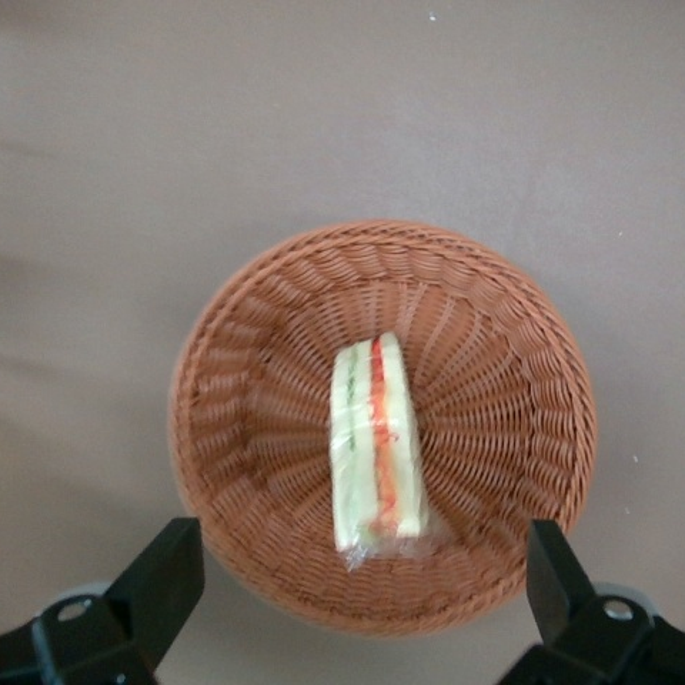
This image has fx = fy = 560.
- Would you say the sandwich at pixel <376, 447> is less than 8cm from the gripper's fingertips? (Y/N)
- N
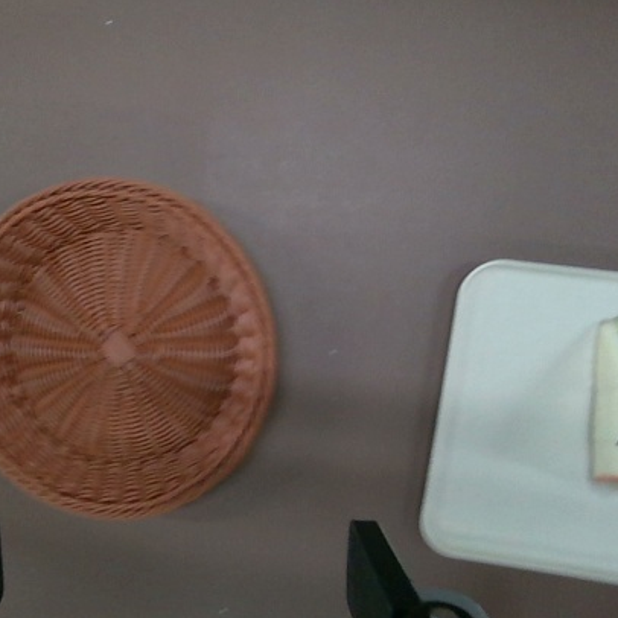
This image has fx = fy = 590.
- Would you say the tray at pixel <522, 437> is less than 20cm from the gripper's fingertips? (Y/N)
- N
